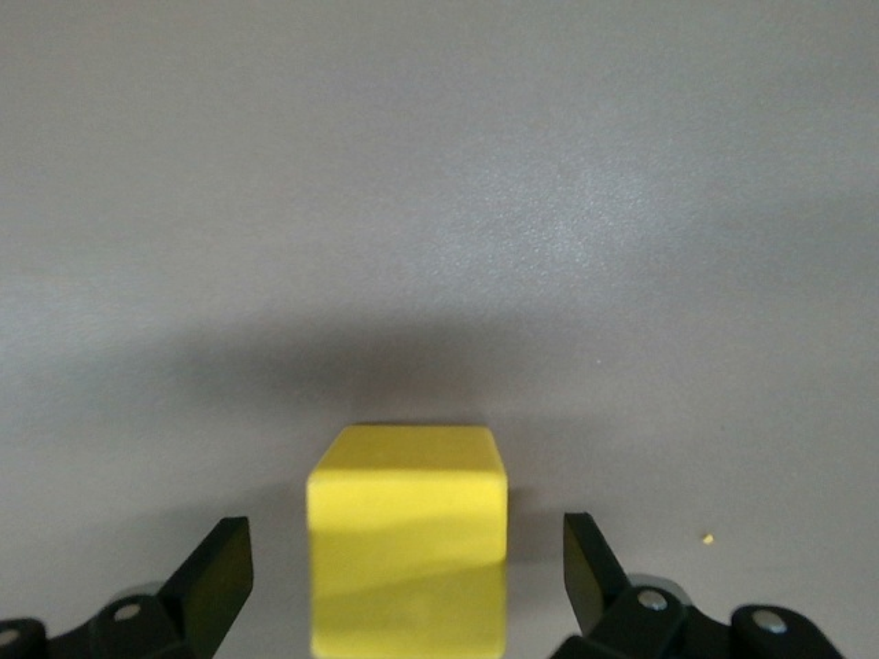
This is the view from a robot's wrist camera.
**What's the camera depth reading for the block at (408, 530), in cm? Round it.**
Around 13 cm.

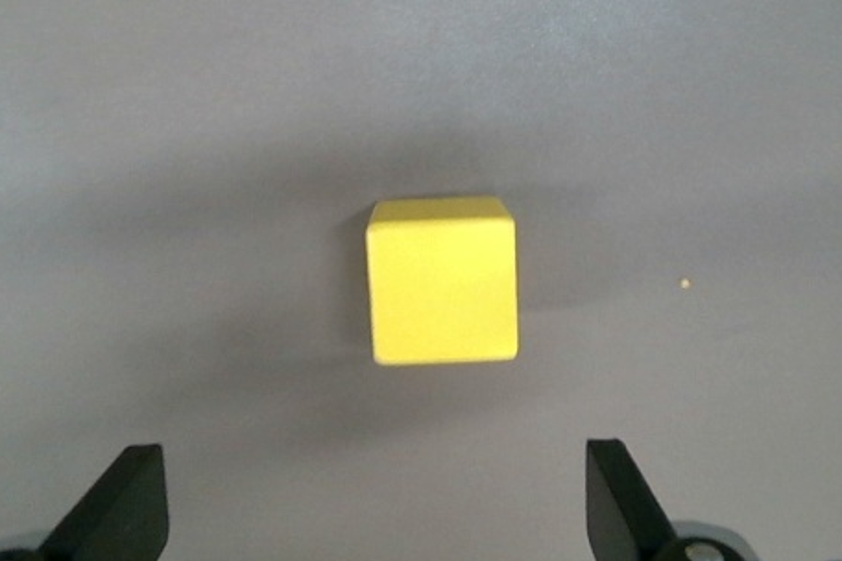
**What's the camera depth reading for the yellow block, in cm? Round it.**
Around 24 cm.

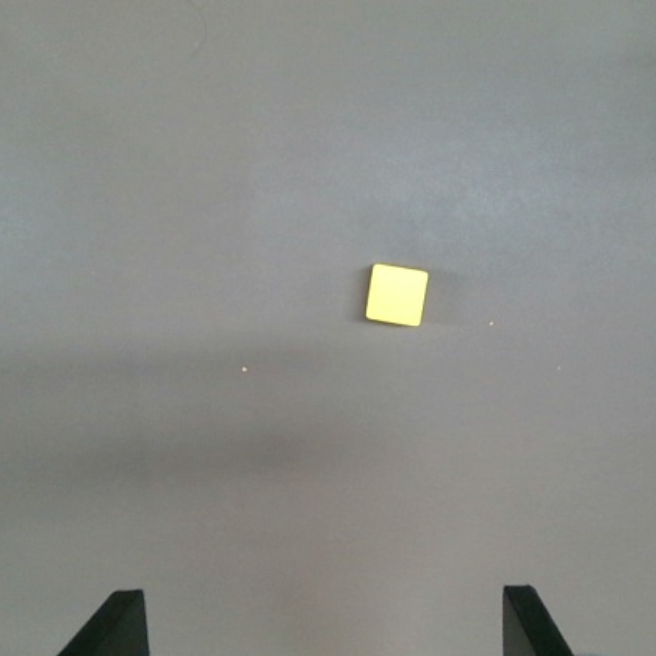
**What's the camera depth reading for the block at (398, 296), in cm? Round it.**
Around 55 cm.

